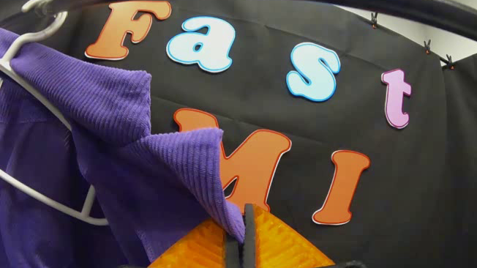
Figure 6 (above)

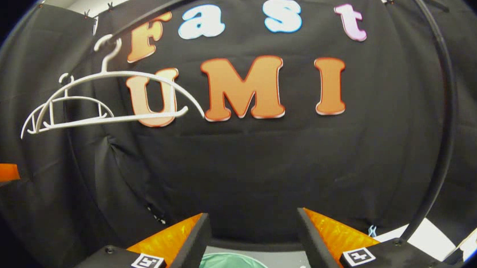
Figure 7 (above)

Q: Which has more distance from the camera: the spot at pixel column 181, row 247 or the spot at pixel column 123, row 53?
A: the spot at pixel column 123, row 53
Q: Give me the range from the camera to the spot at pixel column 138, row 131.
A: 92.7 cm
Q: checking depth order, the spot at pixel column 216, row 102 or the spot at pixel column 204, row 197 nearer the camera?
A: the spot at pixel column 216, row 102
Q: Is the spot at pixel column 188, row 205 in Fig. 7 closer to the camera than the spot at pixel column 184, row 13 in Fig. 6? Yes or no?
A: no
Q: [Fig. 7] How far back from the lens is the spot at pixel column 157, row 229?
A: 110.6 cm
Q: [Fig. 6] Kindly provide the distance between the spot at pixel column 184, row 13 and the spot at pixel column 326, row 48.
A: 57.8 cm
